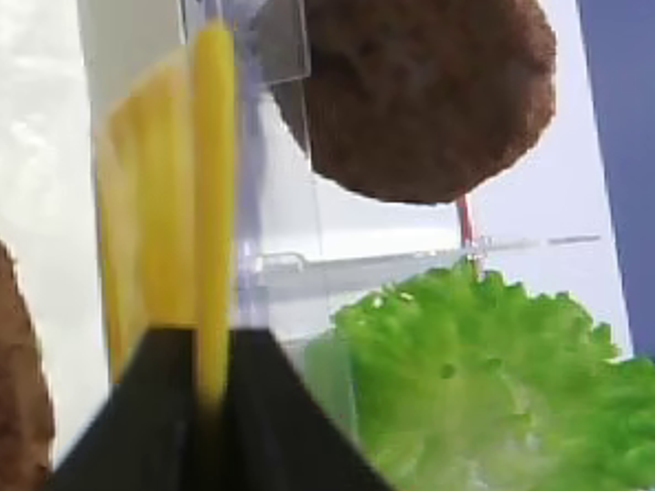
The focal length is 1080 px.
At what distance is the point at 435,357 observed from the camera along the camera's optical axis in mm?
319

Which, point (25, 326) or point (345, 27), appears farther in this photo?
point (345, 27)

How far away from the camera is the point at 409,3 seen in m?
0.313

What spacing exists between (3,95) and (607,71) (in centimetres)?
87.0

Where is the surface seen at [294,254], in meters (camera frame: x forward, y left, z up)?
(0.330, 0.010, -0.003)

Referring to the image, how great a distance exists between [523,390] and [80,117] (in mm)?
146

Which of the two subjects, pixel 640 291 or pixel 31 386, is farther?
pixel 640 291

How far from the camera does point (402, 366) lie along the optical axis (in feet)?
1.060

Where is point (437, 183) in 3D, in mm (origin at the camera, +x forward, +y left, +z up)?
(317, -32, 18)

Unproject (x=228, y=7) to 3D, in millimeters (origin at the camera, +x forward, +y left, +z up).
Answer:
(333, 31, 75)

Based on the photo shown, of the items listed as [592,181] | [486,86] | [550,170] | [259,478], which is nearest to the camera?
[259,478]

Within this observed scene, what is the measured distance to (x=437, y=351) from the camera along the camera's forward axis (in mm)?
319

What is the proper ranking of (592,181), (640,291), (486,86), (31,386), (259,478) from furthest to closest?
(640,291) > (592,181) > (486,86) > (31,386) > (259,478)

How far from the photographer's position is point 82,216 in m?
0.267

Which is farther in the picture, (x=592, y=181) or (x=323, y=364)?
(x=592, y=181)

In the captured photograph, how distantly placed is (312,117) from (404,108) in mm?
31

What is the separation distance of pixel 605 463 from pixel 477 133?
0.104m

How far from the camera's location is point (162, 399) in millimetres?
98

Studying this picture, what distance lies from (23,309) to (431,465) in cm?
16.2

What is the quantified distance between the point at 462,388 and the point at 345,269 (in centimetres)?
4.7

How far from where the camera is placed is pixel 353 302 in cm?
33.7

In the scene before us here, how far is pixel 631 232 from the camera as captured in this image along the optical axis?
3.434ft

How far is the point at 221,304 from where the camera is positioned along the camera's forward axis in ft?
0.365
